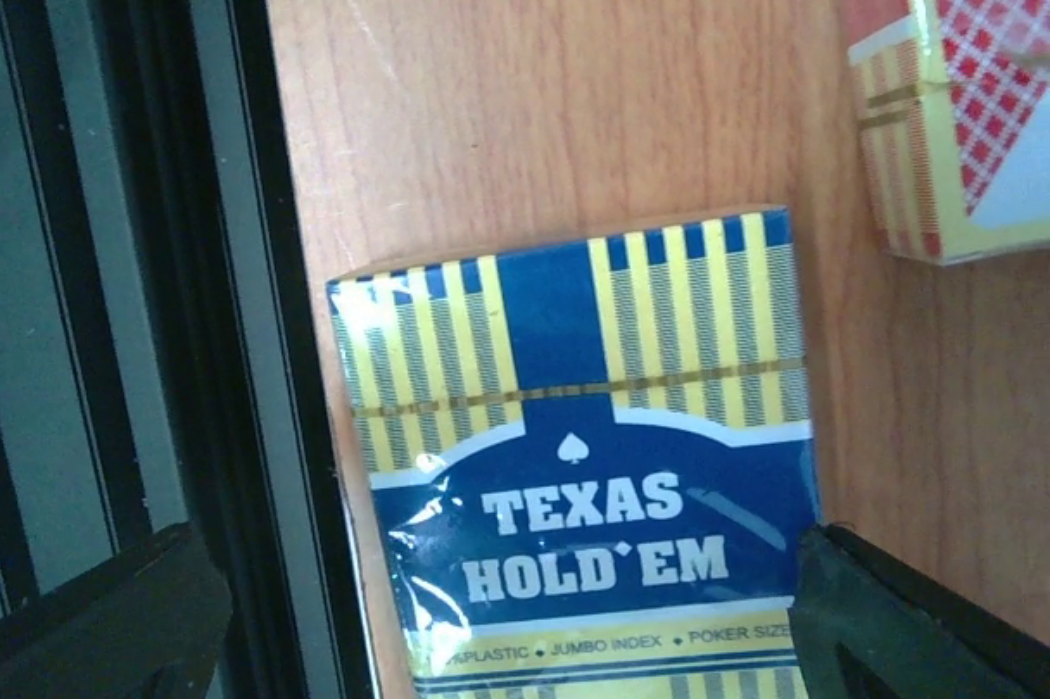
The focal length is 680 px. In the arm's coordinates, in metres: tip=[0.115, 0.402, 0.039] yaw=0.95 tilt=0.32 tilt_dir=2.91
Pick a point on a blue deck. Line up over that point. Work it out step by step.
Blue deck: pixel (575, 478)
Where the gripper would land: (511, 540)
Error right in the picture ≈ 0.009 m
Error up in the picture ≈ 0.010 m
Picture right, in the arm's axes = (cos(yaw), sin(yaw)) = (cos(0.95), sin(0.95)) = (0.582, 0.813)
Picture up, in the arm's axes = (-sin(yaw), cos(yaw)) = (-0.813, 0.582)
Move = error right × picture right + error up × picture up = 0.009 × (0.582, 0.813) + 0.010 × (-0.813, 0.582) = (-0.003, 0.013) m
New position = tip + move = (0.115, 0.402) + (-0.003, 0.013) = (0.112, 0.415) m
Distance to move = √((-0.003)² + 0.013²) = 0.013 m
Already lined up (within 0.02 m)? 0.013 < 0.02, so yes
